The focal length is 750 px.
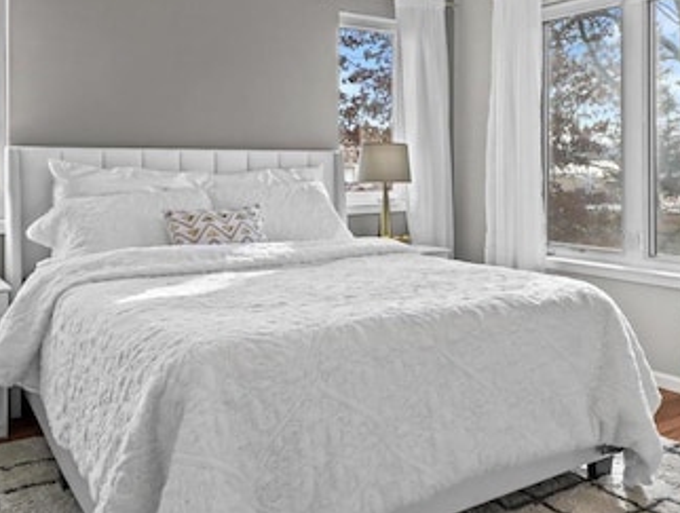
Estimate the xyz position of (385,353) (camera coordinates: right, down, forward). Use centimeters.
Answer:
(13, 26, 203)

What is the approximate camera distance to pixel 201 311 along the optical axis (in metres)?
2.23

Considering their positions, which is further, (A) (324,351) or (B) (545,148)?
(B) (545,148)

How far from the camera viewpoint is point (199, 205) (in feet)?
11.6

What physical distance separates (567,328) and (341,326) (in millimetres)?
825

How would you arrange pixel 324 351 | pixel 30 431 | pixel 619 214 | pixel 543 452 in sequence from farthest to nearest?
1. pixel 619 214
2. pixel 30 431
3. pixel 543 452
4. pixel 324 351

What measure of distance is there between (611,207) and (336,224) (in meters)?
1.60

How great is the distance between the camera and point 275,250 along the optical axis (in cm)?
319

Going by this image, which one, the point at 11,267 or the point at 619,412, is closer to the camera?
the point at 619,412

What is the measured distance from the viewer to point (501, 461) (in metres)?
2.23

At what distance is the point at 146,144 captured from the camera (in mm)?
4004

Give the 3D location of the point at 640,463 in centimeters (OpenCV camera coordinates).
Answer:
(103, 71, 253)

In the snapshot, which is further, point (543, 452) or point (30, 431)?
point (30, 431)

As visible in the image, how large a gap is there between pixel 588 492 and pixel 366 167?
2421mm

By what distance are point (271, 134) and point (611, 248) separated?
2.07m

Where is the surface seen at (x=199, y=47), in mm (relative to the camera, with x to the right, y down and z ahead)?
(-754, -1143, 4108)

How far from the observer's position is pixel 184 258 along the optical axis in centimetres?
299

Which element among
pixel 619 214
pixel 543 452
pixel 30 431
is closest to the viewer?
pixel 543 452

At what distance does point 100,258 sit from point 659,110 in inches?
113

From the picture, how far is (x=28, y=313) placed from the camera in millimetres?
2827

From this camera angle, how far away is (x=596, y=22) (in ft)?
13.5

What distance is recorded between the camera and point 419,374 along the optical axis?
208cm

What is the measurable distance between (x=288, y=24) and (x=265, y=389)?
3.04 m
